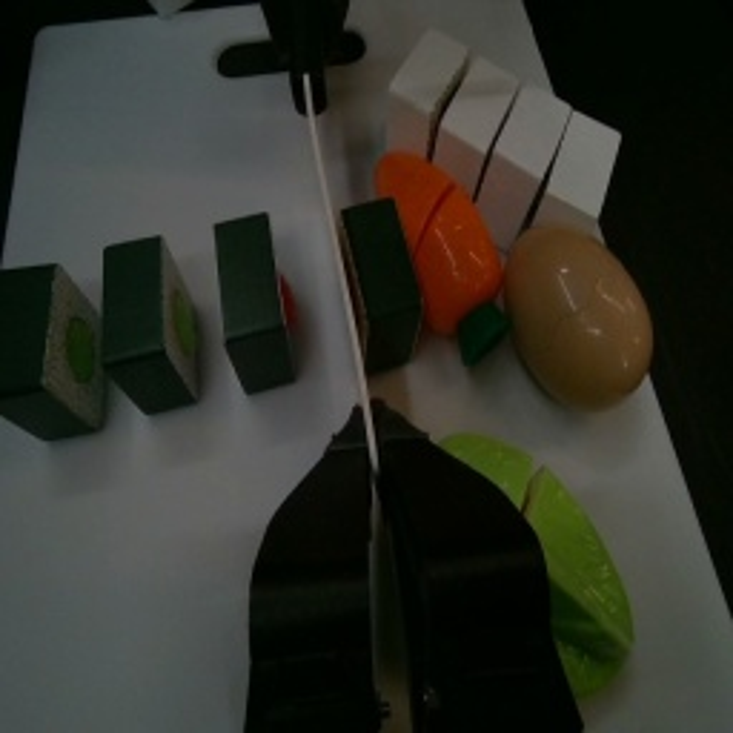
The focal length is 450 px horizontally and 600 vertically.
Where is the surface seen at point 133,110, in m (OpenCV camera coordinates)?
(-0.117, -0.097, 0.222)

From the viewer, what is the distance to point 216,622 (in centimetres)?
15.4

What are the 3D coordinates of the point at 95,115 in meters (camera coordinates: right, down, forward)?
(-0.135, -0.094, 0.220)

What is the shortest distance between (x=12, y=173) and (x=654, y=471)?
0.30 meters

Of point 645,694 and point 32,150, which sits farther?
point 32,150

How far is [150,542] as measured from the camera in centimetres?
16.3

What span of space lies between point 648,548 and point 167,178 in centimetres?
23.6

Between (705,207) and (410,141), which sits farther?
(705,207)

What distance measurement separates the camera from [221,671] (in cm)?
14.9

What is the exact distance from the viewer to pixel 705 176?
0.23m

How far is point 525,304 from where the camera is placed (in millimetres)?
158

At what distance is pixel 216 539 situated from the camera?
162mm

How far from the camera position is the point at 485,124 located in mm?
174

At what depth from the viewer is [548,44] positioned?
25.1cm

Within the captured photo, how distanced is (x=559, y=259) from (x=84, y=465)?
0.602ft

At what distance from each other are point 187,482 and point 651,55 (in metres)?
0.29

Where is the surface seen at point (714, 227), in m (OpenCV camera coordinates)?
(0.171, -0.053, 0.220)

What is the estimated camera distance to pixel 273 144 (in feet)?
0.71

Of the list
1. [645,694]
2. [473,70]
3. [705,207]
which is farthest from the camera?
[705,207]

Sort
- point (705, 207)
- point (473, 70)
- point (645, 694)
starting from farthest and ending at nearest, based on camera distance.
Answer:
1. point (705, 207)
2. point (473, 70)
3. point (645, 694)

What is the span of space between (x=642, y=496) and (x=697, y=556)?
0.92 inches

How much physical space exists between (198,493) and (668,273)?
0.22 metres

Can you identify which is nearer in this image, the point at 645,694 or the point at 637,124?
the point at 645,694
